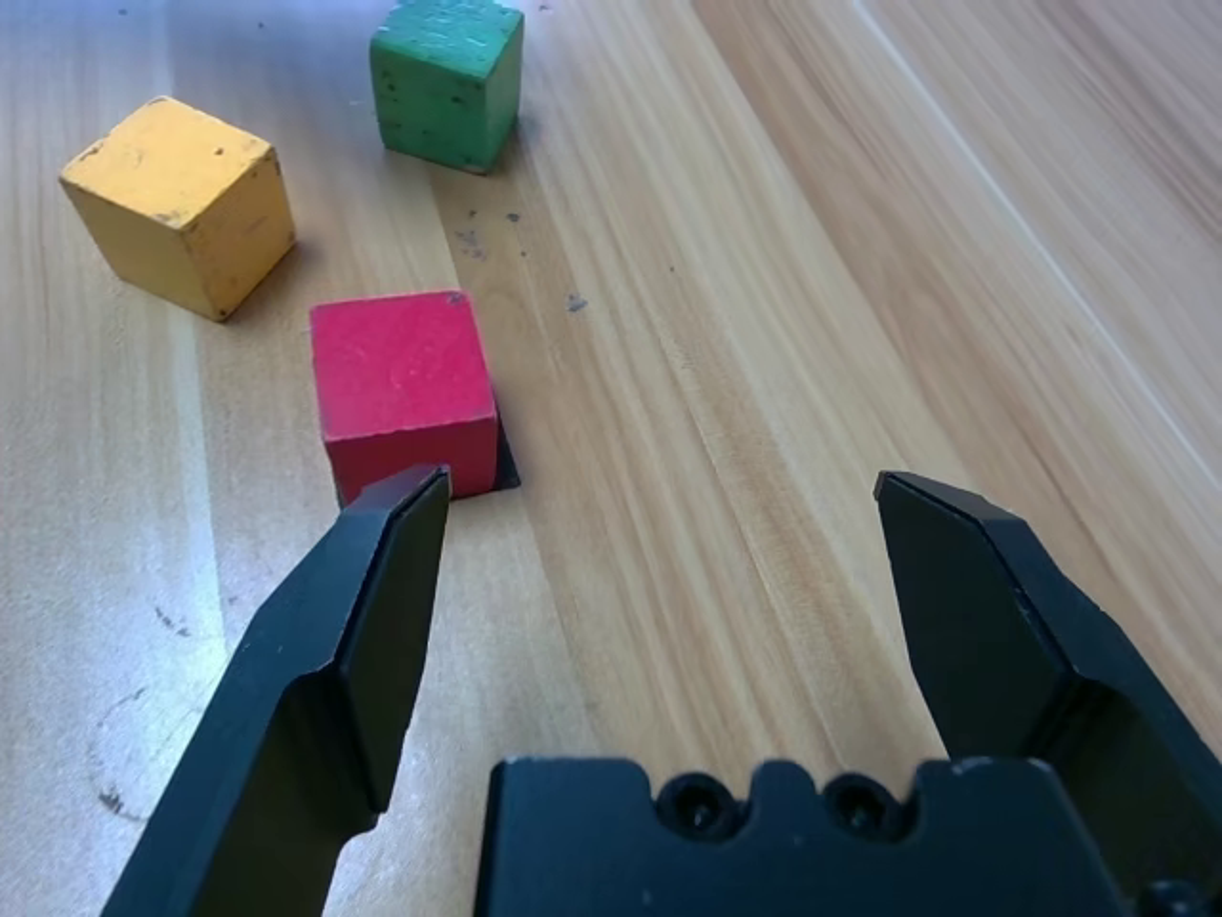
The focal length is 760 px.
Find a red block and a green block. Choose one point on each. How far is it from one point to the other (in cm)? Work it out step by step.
Red block: pixel (401, 371), depth ≈ 17.9 cm
Green block: pixel (443, 56), depth ≈ 23.6 cm
Offset across the image ≈ 10.6 cm
Depth offset = 23.6 - 17.9 = 5.7 cm
Distance = sqrt(offset across the image^2 + depth offset^2) = sqrt(10.6^2 + 5.7^2) = 12.0 cm
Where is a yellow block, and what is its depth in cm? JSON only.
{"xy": [180, 201], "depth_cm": 19.6}
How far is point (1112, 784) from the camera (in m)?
0.07
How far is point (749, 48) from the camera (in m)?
0.33
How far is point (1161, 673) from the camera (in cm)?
21.0
